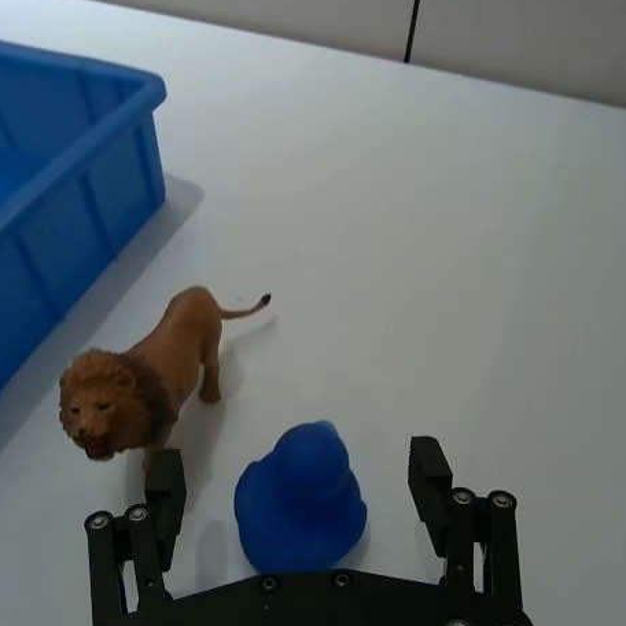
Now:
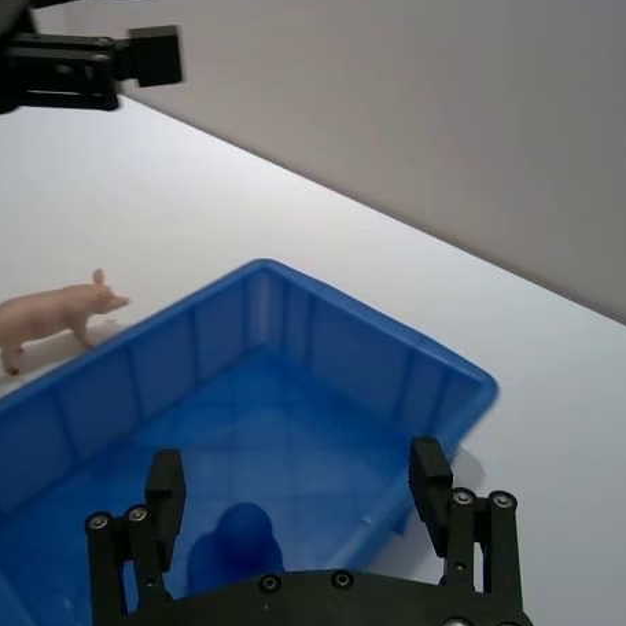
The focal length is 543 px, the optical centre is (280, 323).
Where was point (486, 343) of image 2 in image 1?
[209, 89]
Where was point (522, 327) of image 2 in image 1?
[245, 68]
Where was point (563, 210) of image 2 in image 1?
out of view
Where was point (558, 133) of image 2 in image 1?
out of view
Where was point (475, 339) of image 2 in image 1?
[198, 88]
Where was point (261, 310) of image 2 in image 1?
out of view
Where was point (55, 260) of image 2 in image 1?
out of view
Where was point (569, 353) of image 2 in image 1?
[289, 79]
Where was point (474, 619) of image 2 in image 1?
on the gripper
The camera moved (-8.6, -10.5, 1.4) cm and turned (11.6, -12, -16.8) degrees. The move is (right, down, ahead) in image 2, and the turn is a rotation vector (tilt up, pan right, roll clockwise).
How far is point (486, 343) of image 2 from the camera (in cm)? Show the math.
In image 1: (209, 89)
Lens distortion: small
Corrected for the turn = (209, 89) rotated by (-11.6, 12, 16.8) degrees = (374, 215)
Shift in y = 215 - 343 = -128 px
Pixels from centre = 215 - 323 = -108 px
Depth = (focal length * move down - pixels from centre * move ahead) / shift = (543 * (-10.5) - (-108) * 1.4) / (-128) = (-5701.5 - (-151.2)) / (-128) = -5550.3 / (-128) = 43.4 cm
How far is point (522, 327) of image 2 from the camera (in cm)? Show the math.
In image 1: (245, 68)
Lens distortion: small
Corrected for the turn = (245, 68) rotated by (-11.6, 12, 16.8) degrees = (413, 204)
Shift in y = 204 - 327 = -123 px
Pixels from centre = 204 - 323 = -119 px
Depth = (focal length * move down - pixels from centre * move ahead) / shift = (543 * (-10.5) - (-119) * 1.4) / (-123) = (-5701.5 - (-166.6)) / (-123) = -5534.9 / (-123) = 45.0 cm
